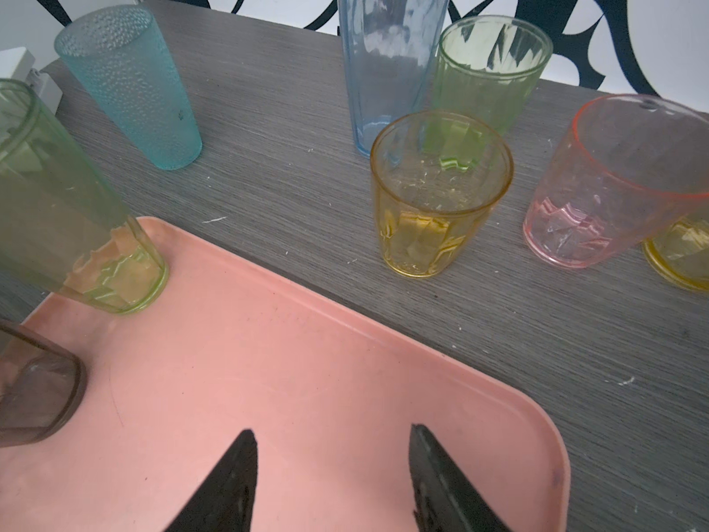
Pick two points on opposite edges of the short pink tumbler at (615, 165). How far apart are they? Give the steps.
Real size ≈ 8.5 cm
Edge pixels: (581, 108), (655, 232)
Apparent size = √((655 − 581)² + (232 − 108)²) = 144 px
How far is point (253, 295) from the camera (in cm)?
24.4
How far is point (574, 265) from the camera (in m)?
0.232
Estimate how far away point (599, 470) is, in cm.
17.6
